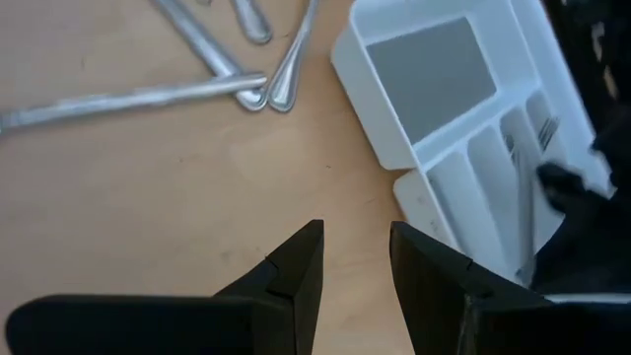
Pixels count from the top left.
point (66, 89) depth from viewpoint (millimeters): 163
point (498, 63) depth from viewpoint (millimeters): 363
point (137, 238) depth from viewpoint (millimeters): 168
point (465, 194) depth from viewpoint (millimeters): 264
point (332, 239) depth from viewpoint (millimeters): 229
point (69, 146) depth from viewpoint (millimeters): 160
